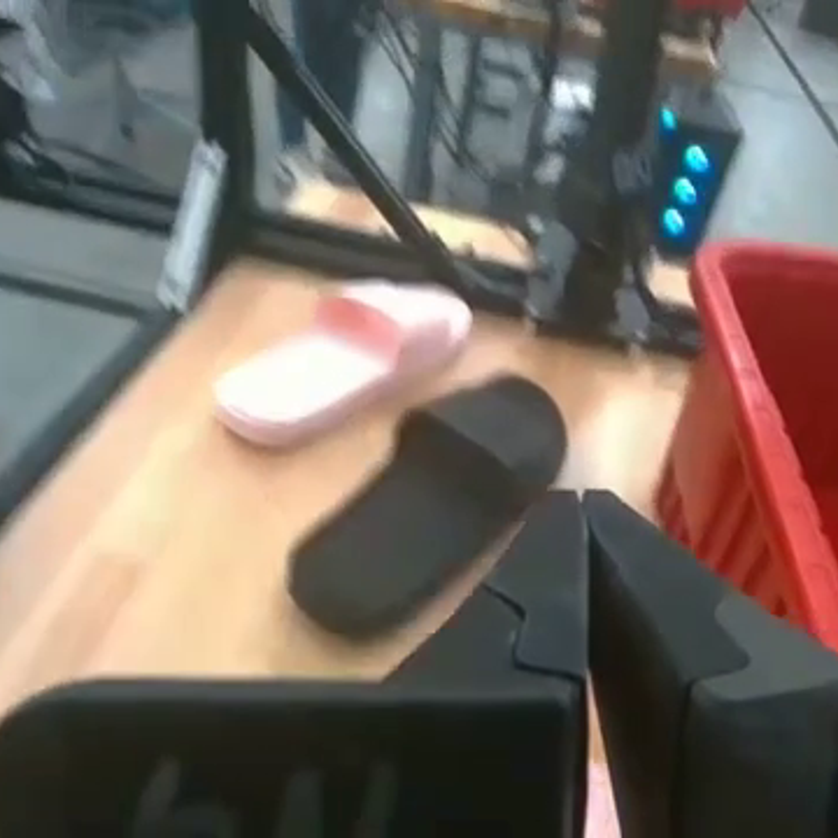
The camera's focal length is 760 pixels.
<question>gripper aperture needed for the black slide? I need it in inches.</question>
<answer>3.7 in.</answer>
